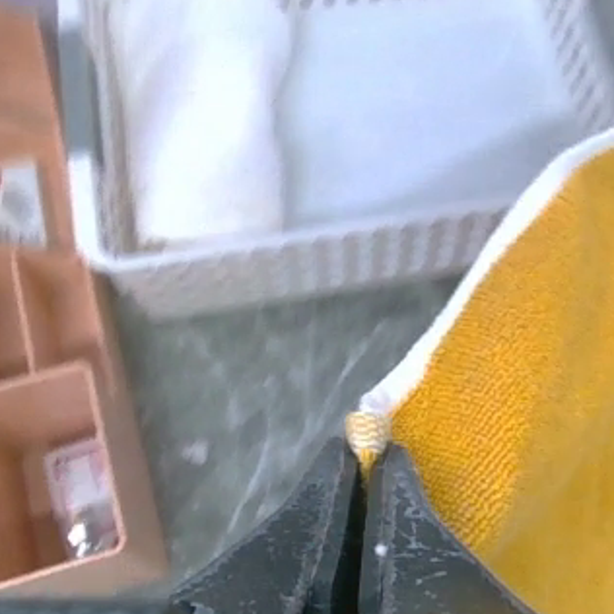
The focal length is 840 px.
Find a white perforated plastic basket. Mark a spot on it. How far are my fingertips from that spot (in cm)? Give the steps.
Where the fingertips would meet: pixel (371, 459), depth ≈ 14.9 cm
White perforated plastic basket: pixel (451, 78), depth ≈ 52.4 cm
Ahead = object depth − fingertip depth = 52.4 − 14.9 = 37.5 cm
Right of the fingertips ≈ 3.5 cm
Down from the fingertips ≈ -19.4 cm
Straight-line distance = √(ahead² + right² + down²) = √(37.5² + 3.5² + (-19.4)²) = 42.4 cm
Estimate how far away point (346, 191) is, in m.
0.493
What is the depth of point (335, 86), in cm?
51.9
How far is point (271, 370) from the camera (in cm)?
45.7
